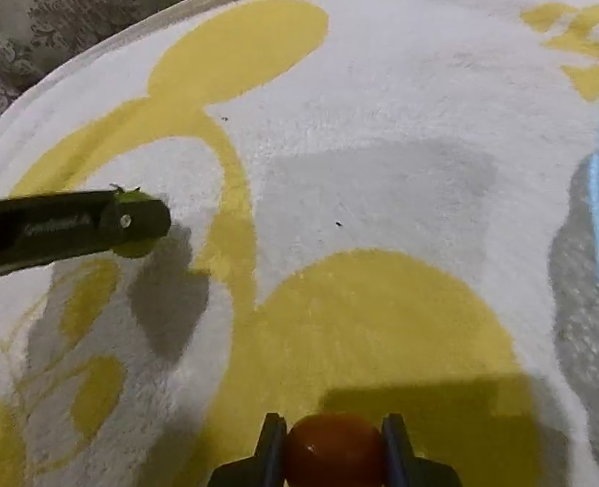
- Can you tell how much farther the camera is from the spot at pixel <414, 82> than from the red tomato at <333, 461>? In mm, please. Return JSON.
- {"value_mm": 131}
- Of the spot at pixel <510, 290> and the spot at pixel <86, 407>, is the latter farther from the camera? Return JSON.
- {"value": true}
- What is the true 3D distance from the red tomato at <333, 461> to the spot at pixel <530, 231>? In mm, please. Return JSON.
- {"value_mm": 126}
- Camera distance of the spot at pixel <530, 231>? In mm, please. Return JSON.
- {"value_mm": 169}
